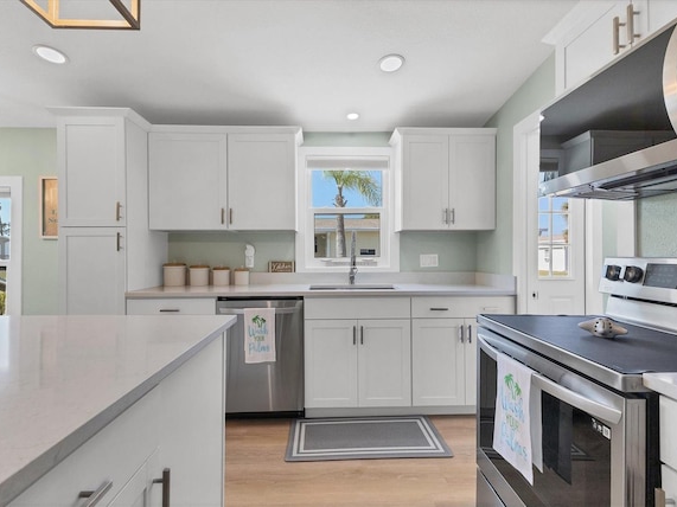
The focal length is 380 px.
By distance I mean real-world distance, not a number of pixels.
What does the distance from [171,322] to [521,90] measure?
271 centimetres

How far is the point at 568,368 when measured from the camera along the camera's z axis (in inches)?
43.1

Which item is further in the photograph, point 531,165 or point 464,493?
point 531,165

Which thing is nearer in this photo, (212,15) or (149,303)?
(212,15)

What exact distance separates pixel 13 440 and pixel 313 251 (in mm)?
2983

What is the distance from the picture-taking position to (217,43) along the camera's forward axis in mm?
2324

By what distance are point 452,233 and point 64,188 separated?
9.94 ft

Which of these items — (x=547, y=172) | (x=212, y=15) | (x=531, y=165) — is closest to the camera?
(x=547, y=172)

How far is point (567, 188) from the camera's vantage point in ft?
4.87

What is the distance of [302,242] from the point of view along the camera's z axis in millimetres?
3402

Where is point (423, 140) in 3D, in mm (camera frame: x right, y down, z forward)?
(677, -900, 3059)

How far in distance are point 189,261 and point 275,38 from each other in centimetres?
195

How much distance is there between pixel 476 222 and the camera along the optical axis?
3063 millimetres

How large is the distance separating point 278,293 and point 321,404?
0.84 m

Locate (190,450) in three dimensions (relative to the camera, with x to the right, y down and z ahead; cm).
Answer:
(-42, 57, 109)

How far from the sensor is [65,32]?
7.44 feet

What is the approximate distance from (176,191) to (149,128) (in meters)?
0.52

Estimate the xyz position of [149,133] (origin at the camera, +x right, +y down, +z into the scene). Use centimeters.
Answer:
(-147, -94, 298)

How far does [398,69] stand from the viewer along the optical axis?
8.42 feet

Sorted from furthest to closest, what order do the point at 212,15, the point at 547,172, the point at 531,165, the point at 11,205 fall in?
the point at 11,205, the point at 531,165, the point at 212,15, the point at 547,172

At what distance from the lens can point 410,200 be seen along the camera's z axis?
3.06 metres

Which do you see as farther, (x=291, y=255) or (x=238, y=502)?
(x=291, y=255)

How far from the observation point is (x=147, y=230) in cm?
297
